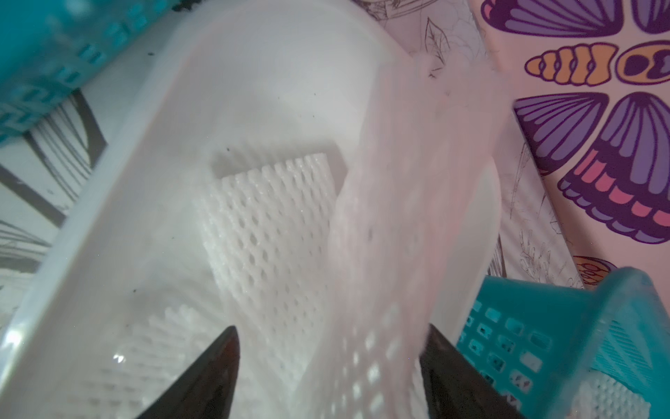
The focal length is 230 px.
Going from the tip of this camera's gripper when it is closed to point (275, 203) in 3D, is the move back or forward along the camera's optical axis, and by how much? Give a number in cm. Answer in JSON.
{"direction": "forward", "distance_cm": 2.1}

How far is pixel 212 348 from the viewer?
80 mm

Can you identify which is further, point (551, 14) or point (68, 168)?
point (551, 14)

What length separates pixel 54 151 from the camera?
0.104 m

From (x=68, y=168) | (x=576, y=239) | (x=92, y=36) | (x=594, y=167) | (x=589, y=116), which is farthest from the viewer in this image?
(x=576, y=239)

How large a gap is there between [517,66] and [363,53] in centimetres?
20.6

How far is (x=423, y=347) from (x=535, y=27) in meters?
0.244

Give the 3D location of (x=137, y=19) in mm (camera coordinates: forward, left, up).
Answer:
(88, 72, 65)

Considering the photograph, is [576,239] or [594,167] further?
[576,239]

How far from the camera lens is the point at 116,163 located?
0.202ft

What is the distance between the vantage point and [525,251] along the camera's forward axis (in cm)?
25.5

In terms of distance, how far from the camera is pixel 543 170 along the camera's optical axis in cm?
27.1

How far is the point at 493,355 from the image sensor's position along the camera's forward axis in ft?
0.416

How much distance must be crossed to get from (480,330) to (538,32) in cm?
21.9

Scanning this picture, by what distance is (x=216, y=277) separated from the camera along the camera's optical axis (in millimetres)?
109

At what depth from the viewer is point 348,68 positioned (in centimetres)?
10.7

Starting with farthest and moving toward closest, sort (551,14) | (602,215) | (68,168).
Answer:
(602,215) > (551,14) > (68,168)

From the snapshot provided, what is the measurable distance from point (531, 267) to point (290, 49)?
0.320m

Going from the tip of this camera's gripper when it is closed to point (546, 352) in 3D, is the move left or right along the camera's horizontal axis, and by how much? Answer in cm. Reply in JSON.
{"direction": "right", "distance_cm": 9.7}

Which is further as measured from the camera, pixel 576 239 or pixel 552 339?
pixel 576 239

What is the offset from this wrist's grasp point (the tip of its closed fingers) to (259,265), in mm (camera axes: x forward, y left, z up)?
(18, 34, 24)

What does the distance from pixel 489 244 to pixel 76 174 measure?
0.206 m

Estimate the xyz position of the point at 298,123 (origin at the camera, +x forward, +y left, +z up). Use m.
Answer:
(0.140, 0.018, 0.045)

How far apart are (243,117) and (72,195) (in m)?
0.085

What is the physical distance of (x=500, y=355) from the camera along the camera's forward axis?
0.123 metres

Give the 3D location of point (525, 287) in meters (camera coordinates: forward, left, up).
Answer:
(0.136, -0.113, -0.044)

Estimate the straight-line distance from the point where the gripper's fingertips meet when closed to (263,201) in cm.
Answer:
6.5
